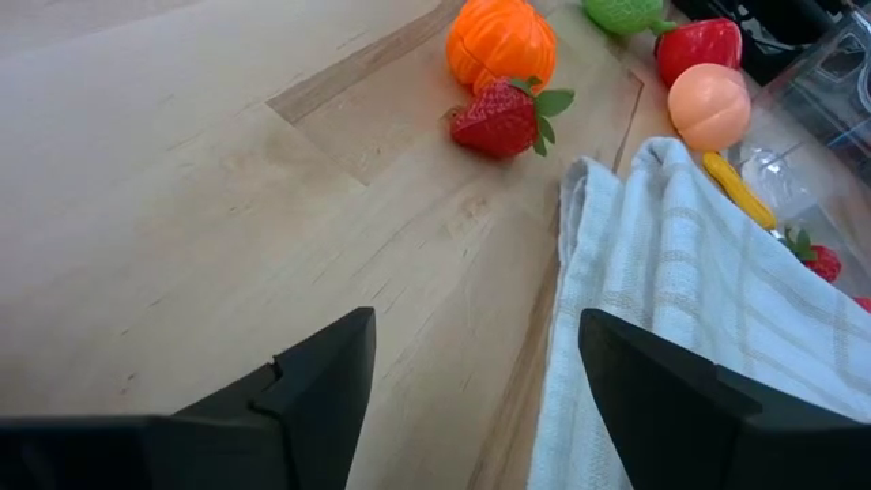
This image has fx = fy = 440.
[request] To put the red fruit seen at x=826, y=264 on the opposite side of the strawberry seen at x=500, y=127 in the camera's view, should it be moved left or right?
[reply] Left
[request] If this image is rotated 90 degrees counterclockwise, would the red fruit seen at x=826, y=264 end up below or above the gripper?
[reply] Above
[request] If fog creeps into the image from the bottom edge, which of the strawberry seen at x=500, y=127 or the red fruit seen at x=826, y=264 is swallowed first?
[reply] The red fruit
[request] With view-space z negative in front of the camera, would the red fruit seen at x=826, y=264 or the strawberry seen at x=500, y=127 have a z of smaller magnitude? Answer the red fruit seen at x=826, y=264 or the strawberry seen at x=500, y=127.
[reply] The strawberry
[request] To focus on the red fruit seen at x=826, y=264 instead of the strawberry seen at x=500, y=127, should a photographer set the lens farther or nearer?
[reply] Farther
